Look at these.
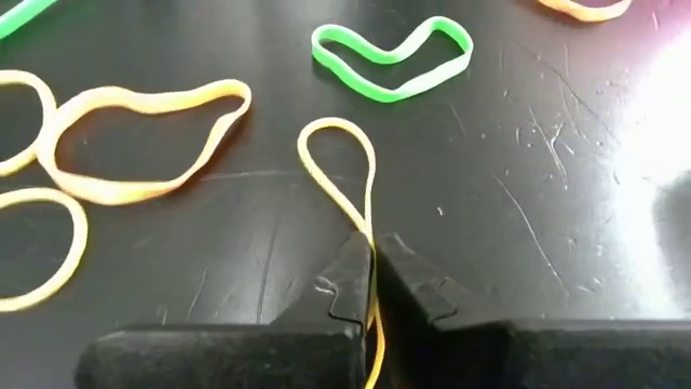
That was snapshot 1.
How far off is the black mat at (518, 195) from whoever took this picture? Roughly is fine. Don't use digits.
one hundred twenty-four millimetres
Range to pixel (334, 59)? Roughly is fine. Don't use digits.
one hundred thirty-six millimetres
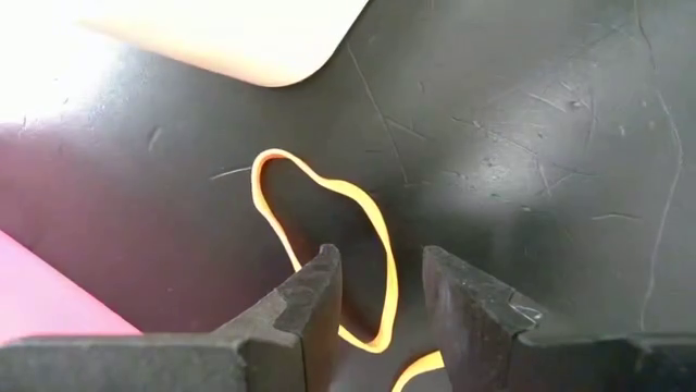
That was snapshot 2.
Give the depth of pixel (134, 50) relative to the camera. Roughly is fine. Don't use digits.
one hundred twenty-six millimetres
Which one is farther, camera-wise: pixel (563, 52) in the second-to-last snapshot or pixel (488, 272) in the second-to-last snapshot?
pixel (563, 52) in the second-to-last snapshot
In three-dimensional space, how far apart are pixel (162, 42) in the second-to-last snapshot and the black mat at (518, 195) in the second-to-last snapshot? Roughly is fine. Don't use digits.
one hundred forty-eight millimetres
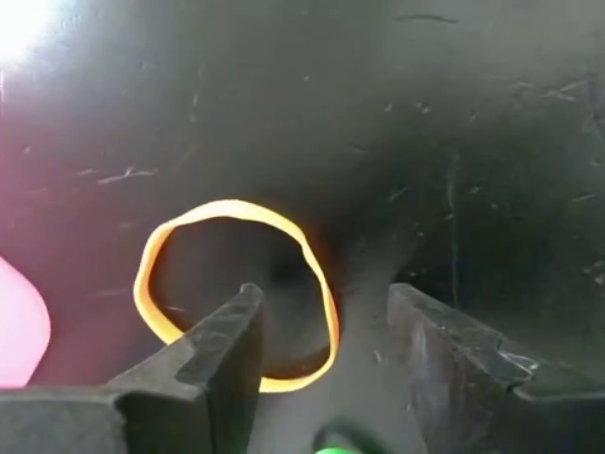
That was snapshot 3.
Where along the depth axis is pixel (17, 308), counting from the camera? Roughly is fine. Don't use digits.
one hundred thirty-seven millimetres
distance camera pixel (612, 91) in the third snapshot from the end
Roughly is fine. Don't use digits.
one hundred forty-eight millimetres
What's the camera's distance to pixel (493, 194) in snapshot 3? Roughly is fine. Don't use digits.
ninety-eight millimetres
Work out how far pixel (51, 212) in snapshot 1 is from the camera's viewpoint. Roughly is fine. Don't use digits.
one hundred eight millimetres
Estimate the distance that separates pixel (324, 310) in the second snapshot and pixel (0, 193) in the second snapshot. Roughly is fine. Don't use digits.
one hundred forty-seven millimetres
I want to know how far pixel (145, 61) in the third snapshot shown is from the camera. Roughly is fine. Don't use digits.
one hundred eight millimetres
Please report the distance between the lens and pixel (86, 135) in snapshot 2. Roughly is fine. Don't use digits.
one hundred thirty-one millimetres
